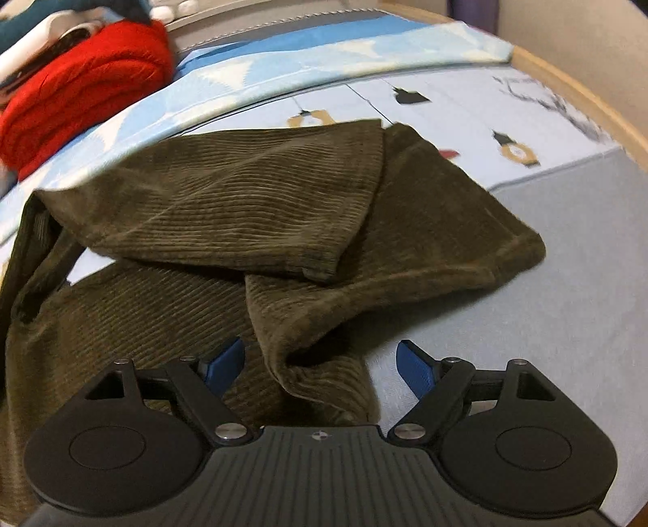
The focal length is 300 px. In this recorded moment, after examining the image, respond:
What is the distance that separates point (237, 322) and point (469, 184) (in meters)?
0.230

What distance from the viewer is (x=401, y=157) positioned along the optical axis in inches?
10.54

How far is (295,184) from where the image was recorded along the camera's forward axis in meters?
0.228

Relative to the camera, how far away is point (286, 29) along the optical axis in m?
0.659

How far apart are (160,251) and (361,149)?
0.194 metres

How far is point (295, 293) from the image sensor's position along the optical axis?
0.173 meters

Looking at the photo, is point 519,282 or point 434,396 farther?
point 519,282

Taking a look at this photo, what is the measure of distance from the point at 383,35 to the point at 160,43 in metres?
0.547

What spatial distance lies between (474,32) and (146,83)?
2.706 feet

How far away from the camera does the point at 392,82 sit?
0.404 meters

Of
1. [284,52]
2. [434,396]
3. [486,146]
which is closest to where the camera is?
[434,396]

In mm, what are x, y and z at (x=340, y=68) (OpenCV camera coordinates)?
(34, -355, 444)

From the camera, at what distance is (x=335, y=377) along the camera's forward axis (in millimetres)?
146

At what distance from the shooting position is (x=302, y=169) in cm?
23.8

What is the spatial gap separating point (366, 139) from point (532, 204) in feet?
0.605

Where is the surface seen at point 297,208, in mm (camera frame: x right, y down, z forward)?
(-17, -46, 216)

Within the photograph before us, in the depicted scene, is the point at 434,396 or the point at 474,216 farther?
the point at 474,216

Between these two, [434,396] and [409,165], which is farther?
[409,165]

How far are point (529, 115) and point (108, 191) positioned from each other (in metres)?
0.592

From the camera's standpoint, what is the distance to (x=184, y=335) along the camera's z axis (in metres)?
0.176

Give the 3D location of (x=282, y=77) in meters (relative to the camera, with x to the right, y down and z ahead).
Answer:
(-0.067, -0.333, 0.440)

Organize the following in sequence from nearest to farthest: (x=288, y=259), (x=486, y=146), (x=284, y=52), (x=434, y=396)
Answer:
(x=434, y=396)
(x=288, y=259)
(x=486, y=146)
(x=284, y=52)

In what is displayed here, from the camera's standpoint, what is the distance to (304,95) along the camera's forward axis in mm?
396
